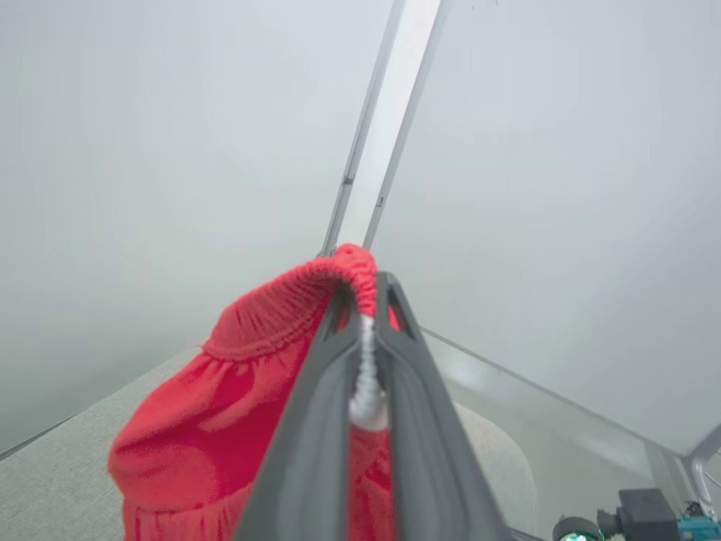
**Tell me the distance from the camera to pixel (x=580, y=100).
A. 0.21m
B. 0.38m
C. 1.28m
D. 0.69m**
D.

**Determine whether pixel (x=587, y=219) or pixel (x=70, y=28) is closer to the camera.
A. pixel (x=587, y=219)
B. pixel (x=70, y=28)**
B.

**Tell me the distance from the viewpoint to pixel (x=626, y=271).
A. 0.75m
B. 0.23m
C. 0.41m
D. 0.12m**
A.

**Taking 0.3m as the threshold, is pixel (x=251, y=63) beyond it from the camera?
A. No
B. Yes**
B.

**Is the camera more than 0.3m away from pixel (x=224, y=240)?
A. No
B. Yes**
B.

**how far away is pixel (x=16, y=22) from the camera in this shot
A. 0.59m
B. 0.37m**
B.

